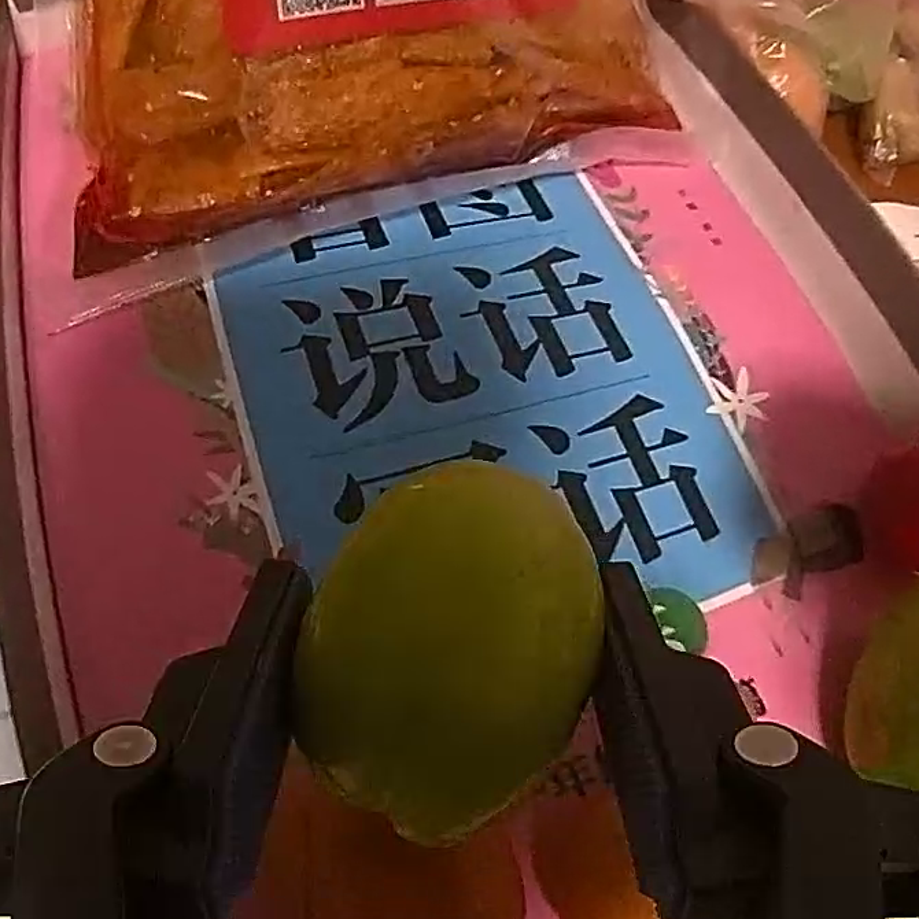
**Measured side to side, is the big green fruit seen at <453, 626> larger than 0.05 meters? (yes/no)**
No.

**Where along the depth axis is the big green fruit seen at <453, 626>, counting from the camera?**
9.3 centimeters.

